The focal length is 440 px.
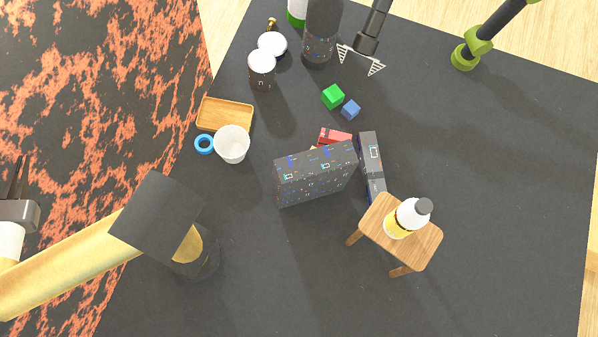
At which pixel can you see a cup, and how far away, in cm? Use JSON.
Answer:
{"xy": [231, 143], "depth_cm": 115.6}

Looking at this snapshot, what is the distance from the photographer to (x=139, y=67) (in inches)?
53.58

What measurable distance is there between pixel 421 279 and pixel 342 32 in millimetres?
734

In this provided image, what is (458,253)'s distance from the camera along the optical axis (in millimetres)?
1110

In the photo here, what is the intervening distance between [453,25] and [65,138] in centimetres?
210.5

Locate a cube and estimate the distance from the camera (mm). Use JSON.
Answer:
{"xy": [350, 109], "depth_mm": 1180}

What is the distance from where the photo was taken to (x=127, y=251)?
2.013ft

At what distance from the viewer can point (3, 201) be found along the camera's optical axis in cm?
78.3

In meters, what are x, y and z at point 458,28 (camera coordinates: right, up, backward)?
(0.893, 0.781, -2.439)

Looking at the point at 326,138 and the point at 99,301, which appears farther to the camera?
the point at 99,301

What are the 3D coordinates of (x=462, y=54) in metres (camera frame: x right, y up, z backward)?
(0.472, 0.327, -1.256)

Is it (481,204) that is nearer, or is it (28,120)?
(28,120)

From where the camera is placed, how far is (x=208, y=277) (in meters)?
1.039

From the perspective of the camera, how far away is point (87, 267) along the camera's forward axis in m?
0.625

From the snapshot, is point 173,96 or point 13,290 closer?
point 13,290

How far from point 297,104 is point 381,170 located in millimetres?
297

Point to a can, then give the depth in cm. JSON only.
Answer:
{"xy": [273, 44], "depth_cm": 122.9}

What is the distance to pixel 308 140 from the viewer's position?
1.180 metres

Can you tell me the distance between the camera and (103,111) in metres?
1.243

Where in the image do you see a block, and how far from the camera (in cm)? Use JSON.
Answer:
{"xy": [332, 96], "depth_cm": 117.9}

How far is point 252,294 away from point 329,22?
26.60 inches
